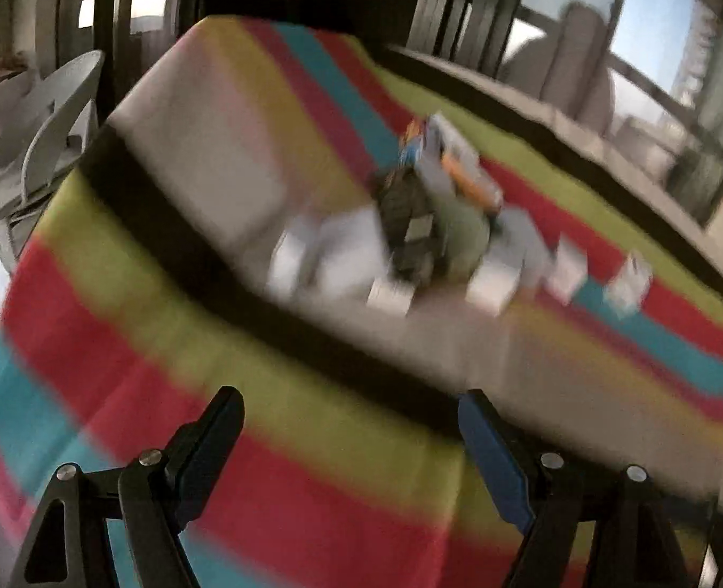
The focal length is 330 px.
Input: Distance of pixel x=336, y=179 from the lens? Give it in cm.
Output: Looks like 25.4 cm.
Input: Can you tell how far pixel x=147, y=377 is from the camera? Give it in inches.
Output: 5.9 in from the camera.
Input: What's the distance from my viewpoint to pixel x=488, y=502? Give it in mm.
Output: Around 142 mm.
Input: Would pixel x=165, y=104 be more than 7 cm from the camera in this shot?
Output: Yes.
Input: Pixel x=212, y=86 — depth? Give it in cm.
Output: Looks like 17.1 cm.
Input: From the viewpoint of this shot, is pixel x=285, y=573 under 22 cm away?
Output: Yes.
